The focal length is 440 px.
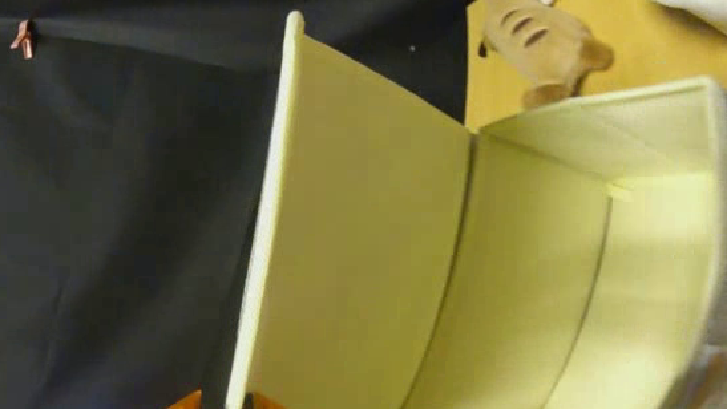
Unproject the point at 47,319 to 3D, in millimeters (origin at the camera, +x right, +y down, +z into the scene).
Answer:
(-722, 317, 791)

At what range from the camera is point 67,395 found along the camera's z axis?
794mm

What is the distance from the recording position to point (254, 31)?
83.5 centimetres

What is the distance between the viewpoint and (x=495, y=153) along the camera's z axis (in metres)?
0.250

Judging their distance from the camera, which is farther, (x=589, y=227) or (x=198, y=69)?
(x=198, y=69)

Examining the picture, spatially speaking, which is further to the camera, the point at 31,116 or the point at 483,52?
the point at 31,116

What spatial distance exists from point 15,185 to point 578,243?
3.587ft

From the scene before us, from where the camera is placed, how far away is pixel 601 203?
296 millimetres

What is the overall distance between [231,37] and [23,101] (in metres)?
0.558

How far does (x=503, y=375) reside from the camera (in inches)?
10.59

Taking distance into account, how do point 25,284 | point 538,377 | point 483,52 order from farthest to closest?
point 25,284
point 483,52
point 538,377

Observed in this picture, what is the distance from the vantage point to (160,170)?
88.4cm

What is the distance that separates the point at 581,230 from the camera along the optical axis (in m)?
0.288

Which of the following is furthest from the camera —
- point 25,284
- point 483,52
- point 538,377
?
point 25,284

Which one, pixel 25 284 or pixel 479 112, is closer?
pixel 479 112

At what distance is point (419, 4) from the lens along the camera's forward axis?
706 millimetres

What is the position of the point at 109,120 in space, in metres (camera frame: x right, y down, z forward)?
(-0.567, -0.233, 0.860)

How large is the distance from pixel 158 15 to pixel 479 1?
25.72 inches

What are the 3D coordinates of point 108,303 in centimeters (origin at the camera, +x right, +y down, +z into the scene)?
(-56.5, 26.2, 83.9)

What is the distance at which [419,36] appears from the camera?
803mm

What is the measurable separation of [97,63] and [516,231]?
1019mm

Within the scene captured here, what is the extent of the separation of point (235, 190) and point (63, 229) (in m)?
0.422

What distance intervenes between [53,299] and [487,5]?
107.5cm
